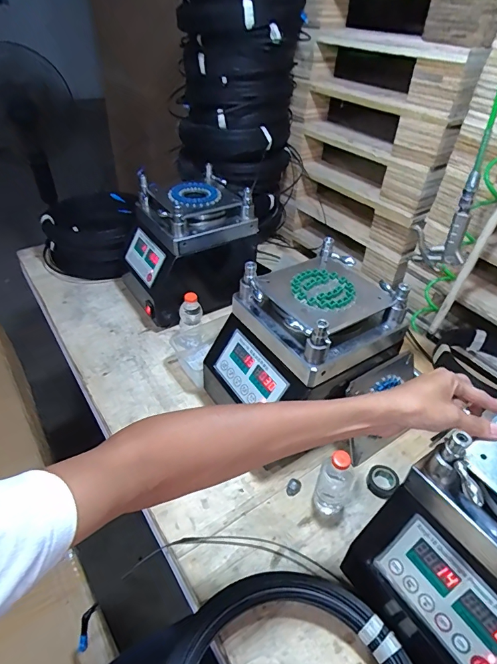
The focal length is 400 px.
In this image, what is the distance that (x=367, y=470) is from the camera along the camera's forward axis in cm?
71.7

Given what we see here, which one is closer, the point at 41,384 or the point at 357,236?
the point at 357,236

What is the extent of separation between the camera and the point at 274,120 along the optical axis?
3.806ft

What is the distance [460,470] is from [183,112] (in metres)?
1.22

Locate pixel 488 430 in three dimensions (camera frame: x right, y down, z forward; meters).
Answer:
(0.261, 0.107, 0.436)

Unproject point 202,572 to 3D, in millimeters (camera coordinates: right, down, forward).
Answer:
(-66, 350, 583)

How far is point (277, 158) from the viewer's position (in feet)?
3.97

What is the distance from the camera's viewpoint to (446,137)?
3.016ft

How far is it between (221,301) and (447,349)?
1.840 ft

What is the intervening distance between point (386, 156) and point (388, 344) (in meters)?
0.66

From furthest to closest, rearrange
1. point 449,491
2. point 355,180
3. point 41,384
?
point 41,384
point 355,180
point 449,491

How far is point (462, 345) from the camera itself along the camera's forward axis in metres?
1.02

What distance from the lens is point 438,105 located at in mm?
916

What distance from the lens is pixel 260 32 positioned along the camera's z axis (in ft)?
3.28

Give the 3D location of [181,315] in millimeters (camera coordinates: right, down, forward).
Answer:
(-150, -36, 890)

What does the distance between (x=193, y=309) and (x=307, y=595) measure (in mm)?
567

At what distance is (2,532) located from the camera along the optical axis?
0.23 metres

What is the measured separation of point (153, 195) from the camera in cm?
96.4

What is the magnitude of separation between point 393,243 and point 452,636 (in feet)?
3.22

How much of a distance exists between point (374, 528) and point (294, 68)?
1202 millimetres

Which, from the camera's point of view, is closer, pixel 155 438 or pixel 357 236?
pixel 155 438

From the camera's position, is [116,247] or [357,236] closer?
[116,247]

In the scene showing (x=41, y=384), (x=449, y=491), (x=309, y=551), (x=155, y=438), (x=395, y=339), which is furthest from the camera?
(x=41, y=384)
